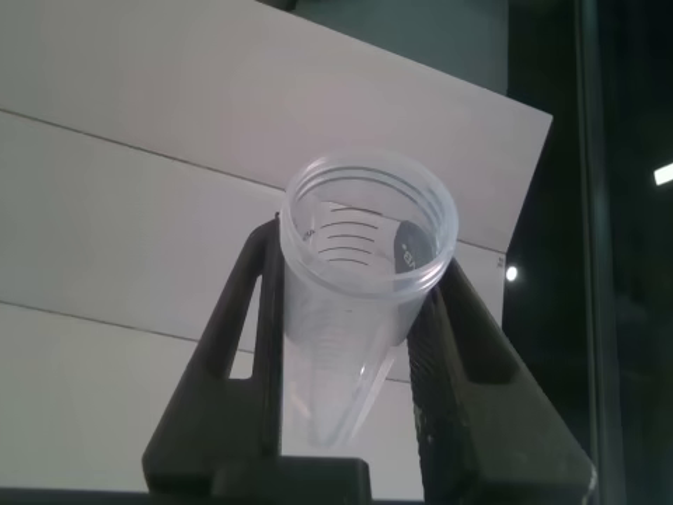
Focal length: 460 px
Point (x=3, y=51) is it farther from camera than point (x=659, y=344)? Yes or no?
No
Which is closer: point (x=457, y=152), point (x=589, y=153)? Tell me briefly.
The nearer one is point (x=457, y=152).
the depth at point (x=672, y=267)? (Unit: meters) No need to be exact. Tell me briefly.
I'd say 2.7 meters.
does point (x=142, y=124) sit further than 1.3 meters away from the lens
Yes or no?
No
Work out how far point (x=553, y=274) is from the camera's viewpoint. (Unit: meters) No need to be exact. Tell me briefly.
Roughly 3.0 meters.
